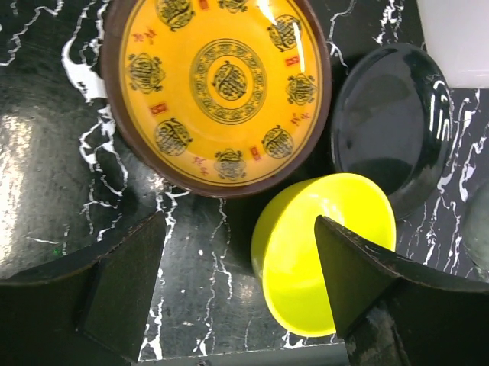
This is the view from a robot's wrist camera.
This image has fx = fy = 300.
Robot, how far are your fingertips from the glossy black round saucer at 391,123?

roughly 19.8 cm

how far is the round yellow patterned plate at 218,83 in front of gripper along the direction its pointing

roughly 9.5 cm

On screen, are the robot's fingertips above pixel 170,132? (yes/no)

no

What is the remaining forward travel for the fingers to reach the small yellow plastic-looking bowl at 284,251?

roughly 3.2 cm

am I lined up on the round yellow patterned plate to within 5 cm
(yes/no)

yes

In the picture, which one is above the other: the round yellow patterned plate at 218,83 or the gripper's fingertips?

the round yellow patterned plate at 218,83

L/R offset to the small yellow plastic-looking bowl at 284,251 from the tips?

right: 3.3 cm

